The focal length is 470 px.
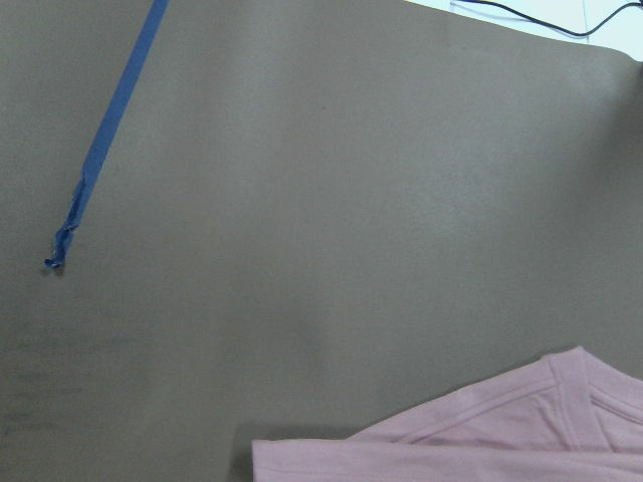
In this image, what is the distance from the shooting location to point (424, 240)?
0.28 m

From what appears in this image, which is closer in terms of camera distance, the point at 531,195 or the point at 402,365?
the point at 402,365

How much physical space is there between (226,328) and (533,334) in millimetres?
174

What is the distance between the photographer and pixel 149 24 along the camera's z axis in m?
0.30

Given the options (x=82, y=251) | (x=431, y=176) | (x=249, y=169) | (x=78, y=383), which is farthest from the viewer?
(x=431, y=176)

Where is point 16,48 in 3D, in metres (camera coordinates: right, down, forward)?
(-0.185, -0.118, 0.281)

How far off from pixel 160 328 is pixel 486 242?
195 millimetres

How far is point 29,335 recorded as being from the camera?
22.2 cm

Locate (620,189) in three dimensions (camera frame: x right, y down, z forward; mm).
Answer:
(207, -38, 323)

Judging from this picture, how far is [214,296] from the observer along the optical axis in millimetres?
245

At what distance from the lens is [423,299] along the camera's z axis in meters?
0.27

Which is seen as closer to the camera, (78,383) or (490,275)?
(78,383)

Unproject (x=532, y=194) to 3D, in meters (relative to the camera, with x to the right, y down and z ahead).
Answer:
(0.139, -0.033, 0.308)

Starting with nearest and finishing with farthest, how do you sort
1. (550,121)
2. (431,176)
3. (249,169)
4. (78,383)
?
(78,383), (249,169), (431,176), (550,121)

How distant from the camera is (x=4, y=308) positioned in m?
0.23

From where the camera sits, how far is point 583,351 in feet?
0.89

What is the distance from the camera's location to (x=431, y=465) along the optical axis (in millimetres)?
231

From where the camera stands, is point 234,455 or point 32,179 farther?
point 32,179

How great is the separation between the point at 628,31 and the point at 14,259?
0.67m

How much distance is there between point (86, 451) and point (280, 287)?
0.12 metres

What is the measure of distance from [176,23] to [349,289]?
8.28 inches

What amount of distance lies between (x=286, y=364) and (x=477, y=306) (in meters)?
0.12

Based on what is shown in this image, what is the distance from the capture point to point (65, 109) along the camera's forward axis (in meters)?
0.27
